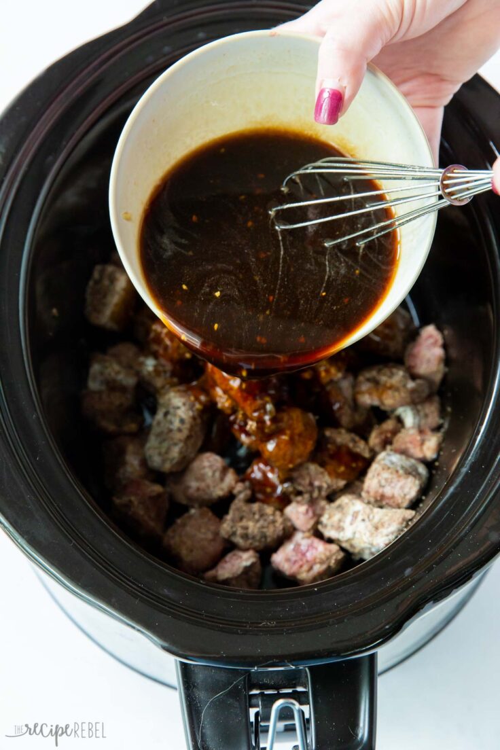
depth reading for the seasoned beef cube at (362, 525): 55.9 cm.
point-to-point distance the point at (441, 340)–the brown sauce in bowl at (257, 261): 15.6 cm.
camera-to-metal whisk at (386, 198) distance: 52.7 cm.
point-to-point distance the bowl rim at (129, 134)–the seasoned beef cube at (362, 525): 23.3 cm.
